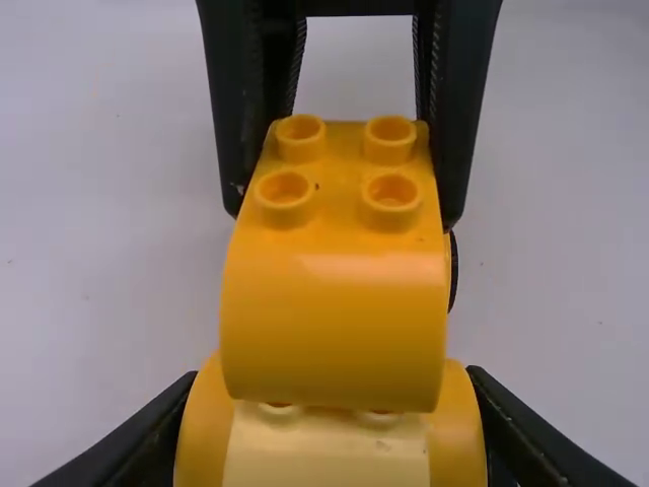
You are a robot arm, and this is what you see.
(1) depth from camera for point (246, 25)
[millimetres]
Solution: 68 millimetres
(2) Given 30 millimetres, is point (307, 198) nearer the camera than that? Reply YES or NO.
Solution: NO
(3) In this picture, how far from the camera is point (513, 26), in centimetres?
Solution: 26.6 centimetres
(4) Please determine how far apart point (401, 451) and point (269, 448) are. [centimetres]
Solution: 2.3 centimetres
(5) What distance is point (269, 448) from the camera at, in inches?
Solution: 2.7 inches
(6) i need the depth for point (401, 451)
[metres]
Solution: 0.066 metres
